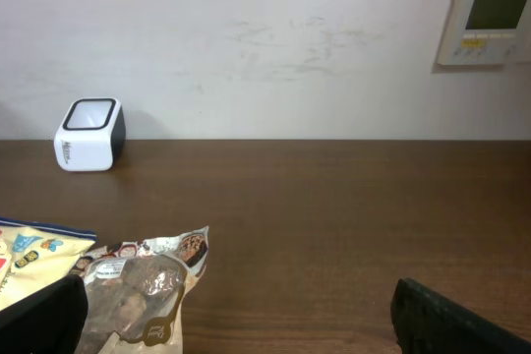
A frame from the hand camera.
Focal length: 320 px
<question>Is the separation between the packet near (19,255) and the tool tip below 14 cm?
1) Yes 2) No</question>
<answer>2)</answer>
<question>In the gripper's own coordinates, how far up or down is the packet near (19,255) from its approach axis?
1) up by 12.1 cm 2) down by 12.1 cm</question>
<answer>2)</answer>
